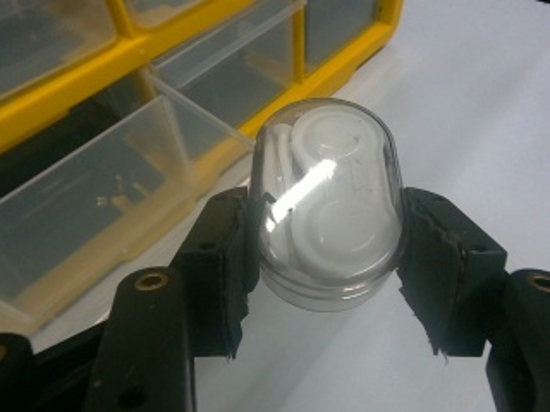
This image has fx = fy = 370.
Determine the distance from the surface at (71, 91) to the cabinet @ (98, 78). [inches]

0.5

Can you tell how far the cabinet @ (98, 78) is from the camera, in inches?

6.6

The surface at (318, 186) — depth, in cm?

8.9

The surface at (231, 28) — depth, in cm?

20.6

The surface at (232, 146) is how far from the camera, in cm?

26.2

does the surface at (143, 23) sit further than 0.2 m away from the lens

no

